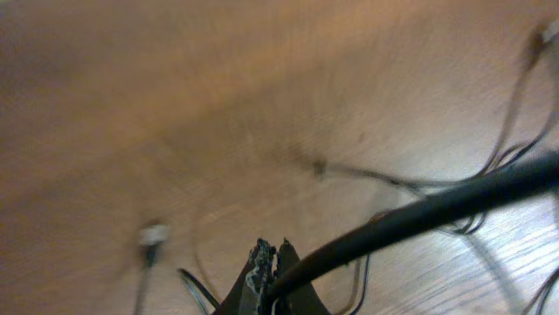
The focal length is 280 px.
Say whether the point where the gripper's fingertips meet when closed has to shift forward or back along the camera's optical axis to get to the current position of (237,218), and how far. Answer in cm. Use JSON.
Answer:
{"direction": "forward", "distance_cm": 14.4}

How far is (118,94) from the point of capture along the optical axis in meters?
0.22

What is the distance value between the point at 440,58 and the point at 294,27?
0.434 feet

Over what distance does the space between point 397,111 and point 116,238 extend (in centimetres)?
26.0

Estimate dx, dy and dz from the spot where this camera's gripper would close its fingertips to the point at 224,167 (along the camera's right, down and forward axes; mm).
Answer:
(-45, -26, 140)

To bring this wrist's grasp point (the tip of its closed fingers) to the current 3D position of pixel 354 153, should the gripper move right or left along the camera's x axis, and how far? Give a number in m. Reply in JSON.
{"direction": "right", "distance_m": 0.065}

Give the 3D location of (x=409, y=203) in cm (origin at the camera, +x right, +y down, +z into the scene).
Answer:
(11.6, 4.1, 25.4)

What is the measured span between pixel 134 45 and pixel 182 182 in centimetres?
11.5

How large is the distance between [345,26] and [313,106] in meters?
0.07

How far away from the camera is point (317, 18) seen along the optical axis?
23.6cm

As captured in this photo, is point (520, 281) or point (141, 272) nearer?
point (141, 272)

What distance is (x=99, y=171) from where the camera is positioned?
0.23 m

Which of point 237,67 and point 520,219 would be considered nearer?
point 237,67

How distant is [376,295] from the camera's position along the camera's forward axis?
0.843 feet

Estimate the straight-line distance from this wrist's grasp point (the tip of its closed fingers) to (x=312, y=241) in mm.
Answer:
160

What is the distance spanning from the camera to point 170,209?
233mm

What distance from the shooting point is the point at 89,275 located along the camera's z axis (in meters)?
0.23

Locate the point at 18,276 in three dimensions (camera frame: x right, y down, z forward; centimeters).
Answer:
(-20.7, 9.4, 22.3)

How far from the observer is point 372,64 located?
0.24 metres

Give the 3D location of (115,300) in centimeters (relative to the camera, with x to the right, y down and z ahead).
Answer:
(-13.6, 11.8, 23.2)

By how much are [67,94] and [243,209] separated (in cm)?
16.5

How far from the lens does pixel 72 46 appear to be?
217 mm

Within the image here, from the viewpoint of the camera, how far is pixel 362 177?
248mm

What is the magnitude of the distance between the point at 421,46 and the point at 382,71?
0.04 m

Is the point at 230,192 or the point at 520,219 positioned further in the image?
the point at 520,219
